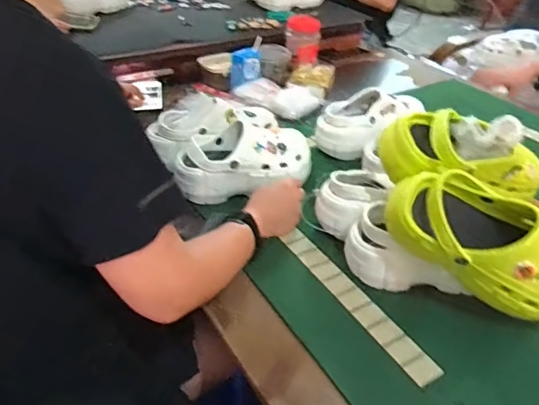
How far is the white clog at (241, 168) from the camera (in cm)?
87.4
